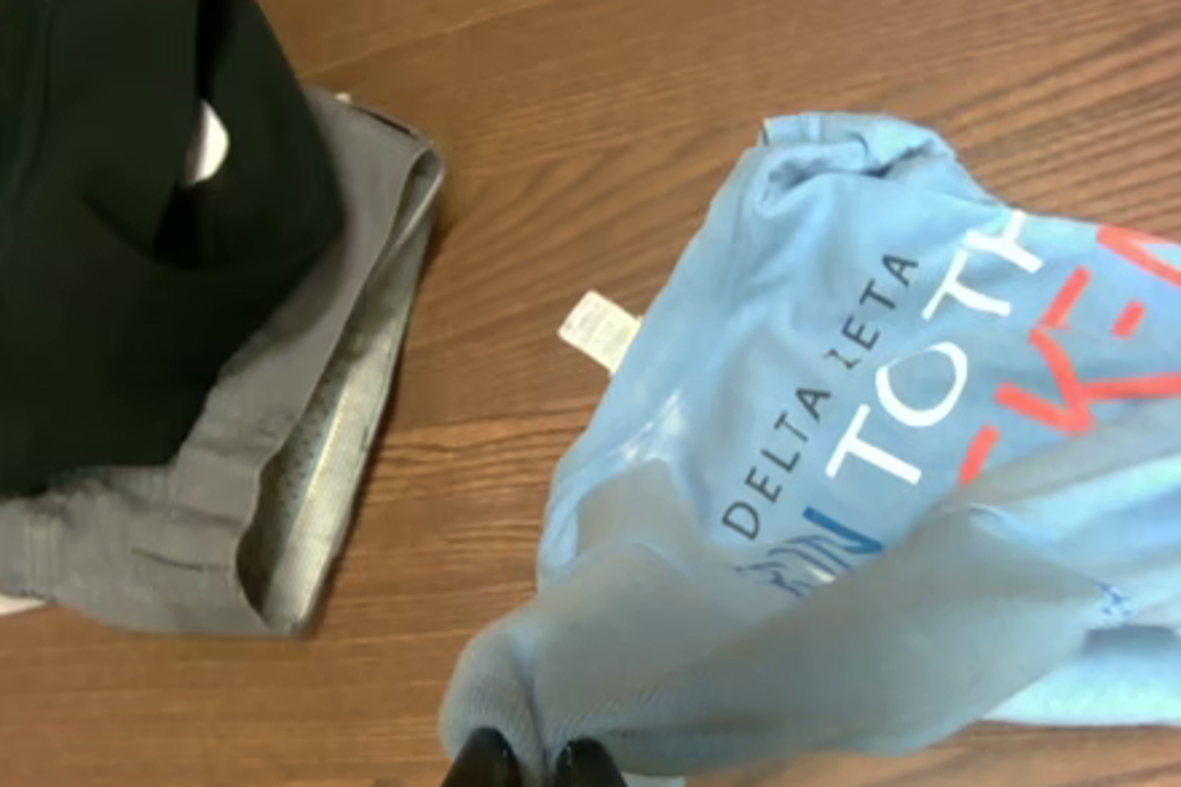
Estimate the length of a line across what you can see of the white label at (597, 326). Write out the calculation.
Actual span ≈ 3.2 cm
Opposite edges: (572, 310), (628, 347)
Apparent span = √((628 − 572)² + (347 − 310)²) = 67 px
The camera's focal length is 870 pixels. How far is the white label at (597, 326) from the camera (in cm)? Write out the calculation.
Distance = focal length × actual span / apparent span = 870 × 3.2 / 67 = 41.6 cm
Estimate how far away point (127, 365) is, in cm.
32.8
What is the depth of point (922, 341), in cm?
34.3
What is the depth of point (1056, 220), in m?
0.340
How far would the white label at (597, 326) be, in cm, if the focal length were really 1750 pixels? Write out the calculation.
Distance = focal length × actual span / apparent span = 1750 × 3.2 / 67 = 83.6 cm
